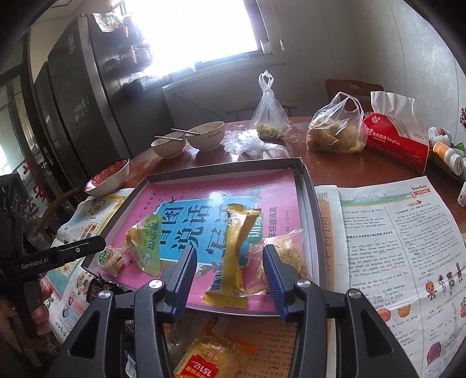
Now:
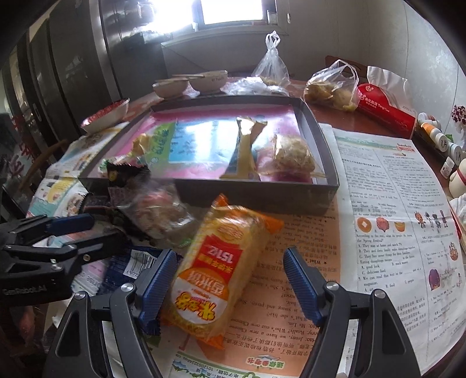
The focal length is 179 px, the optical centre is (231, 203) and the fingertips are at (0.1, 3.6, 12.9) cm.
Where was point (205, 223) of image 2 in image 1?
[192, 346]
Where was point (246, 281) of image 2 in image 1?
out of view
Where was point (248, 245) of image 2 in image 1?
[224, 365]
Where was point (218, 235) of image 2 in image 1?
[201, 356]
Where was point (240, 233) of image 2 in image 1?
[218, 356]
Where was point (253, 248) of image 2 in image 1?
[231, 366]
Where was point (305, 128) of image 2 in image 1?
[305, 201]
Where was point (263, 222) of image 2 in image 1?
[240, 348]
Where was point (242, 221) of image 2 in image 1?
[220, 347]
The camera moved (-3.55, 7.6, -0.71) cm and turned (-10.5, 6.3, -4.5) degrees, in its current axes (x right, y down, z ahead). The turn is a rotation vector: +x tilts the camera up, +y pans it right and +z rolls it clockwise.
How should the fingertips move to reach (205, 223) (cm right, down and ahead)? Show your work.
Same point in image 1: (192, 346)
Lens distortion: too large to triangulate
Depth ≈ 13.4 cm
Right of the camera = (x − centre x) × depth / focal length = (205 − 231) × 13.4 / 179 = -1.9 cm
Down from the camera = (y − centre y) × depth / focal length = (223 − 203) × 13.4 / 179 = 1.5 cm
Offset = (right, down, depth) − fingertips = (-1.9, 1.5, 13.4) − (0.1, 3.6, 12.9) = (-2.0, -2.1, 0.5) cm
Between the fingers? no
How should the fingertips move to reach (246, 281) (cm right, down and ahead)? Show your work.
Same point in image 1: out of view, so can't triangulate
Depth ≈ 12.0 cm
Right of the camera ≈ 1.1 cm
Down from the camera ≈ 5.7 cm
Offset = (right, down, depth) − fingertips = (1.1, 5.7, 12.0) − (0.1, 3.6, 12.9) = (1.0, 2.1, -0.9) cm
Between the fingers? maybe
